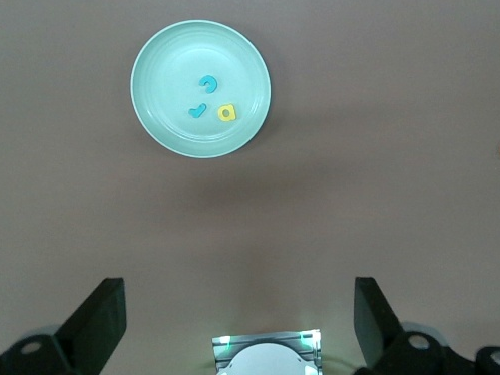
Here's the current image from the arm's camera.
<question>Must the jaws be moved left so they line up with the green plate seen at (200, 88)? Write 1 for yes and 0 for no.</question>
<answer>1</answer>
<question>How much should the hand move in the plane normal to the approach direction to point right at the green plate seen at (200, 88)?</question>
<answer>left by 8.5 cm, up by 10.0 cm</answer>
